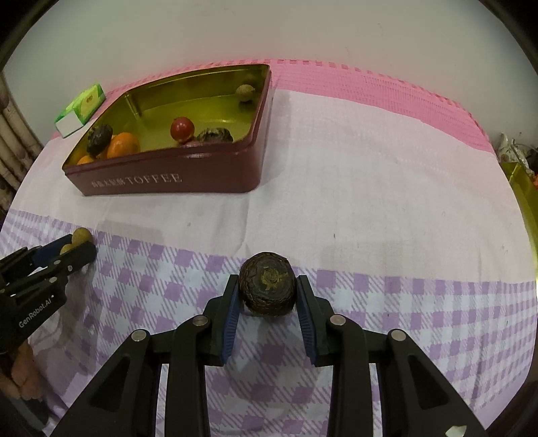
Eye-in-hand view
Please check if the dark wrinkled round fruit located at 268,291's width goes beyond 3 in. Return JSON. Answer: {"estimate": false}
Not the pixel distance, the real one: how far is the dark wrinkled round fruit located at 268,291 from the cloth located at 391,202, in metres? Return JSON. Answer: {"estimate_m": 0.131}
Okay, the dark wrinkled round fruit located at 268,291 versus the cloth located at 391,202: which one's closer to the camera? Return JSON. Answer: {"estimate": "dark wrinkled round fruit"}
